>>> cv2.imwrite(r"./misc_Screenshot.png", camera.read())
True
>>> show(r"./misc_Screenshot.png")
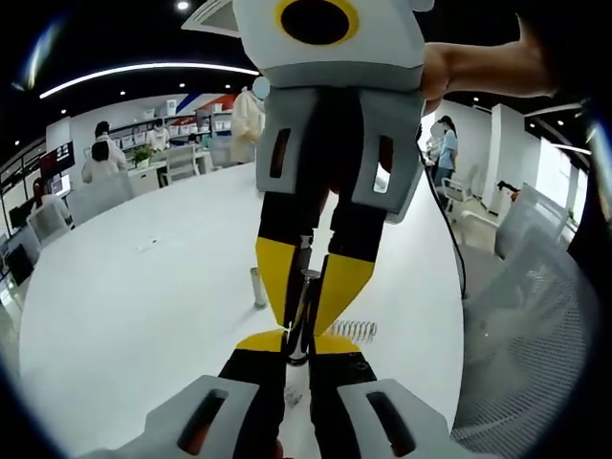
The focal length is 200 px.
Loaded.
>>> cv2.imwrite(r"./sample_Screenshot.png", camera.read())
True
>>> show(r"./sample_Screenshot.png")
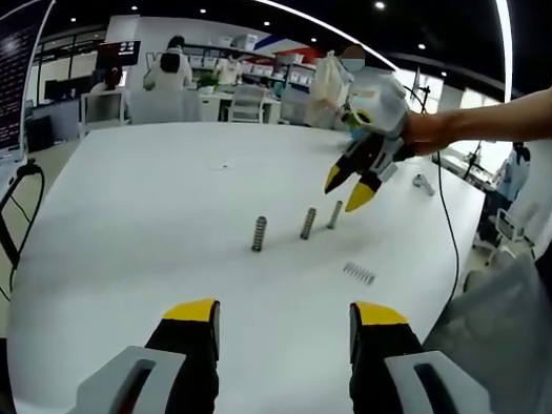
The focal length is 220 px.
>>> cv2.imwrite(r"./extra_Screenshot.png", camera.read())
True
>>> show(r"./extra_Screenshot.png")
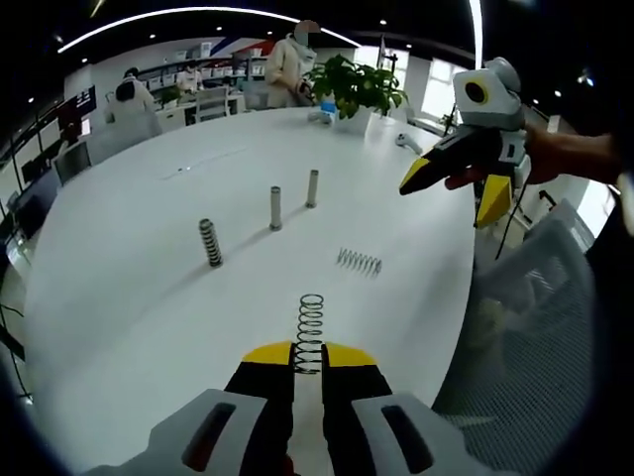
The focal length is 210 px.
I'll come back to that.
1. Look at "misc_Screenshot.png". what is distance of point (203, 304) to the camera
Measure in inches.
9.4
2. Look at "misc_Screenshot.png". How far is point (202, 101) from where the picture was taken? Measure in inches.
168.9
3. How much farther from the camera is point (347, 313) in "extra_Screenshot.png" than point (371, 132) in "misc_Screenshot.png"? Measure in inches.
4.7
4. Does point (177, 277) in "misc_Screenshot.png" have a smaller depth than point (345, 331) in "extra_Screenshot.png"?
no
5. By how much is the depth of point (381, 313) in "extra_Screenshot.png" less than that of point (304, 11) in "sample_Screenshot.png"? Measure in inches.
121.3
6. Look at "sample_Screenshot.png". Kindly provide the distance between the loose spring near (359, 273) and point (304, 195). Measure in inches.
9.8
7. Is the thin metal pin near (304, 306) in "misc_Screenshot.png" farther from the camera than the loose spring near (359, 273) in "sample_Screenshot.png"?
no
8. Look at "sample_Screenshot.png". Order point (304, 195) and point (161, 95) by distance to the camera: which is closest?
point (304, 195)
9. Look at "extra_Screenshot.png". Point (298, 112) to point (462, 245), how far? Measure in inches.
45.2
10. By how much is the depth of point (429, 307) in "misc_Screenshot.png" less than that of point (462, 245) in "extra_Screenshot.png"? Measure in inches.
2.6
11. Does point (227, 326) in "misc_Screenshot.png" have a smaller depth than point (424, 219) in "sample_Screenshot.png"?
yes
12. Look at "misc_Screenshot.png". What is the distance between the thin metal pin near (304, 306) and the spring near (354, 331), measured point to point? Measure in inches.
5.7
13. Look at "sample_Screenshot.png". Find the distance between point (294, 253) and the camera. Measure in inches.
13.5
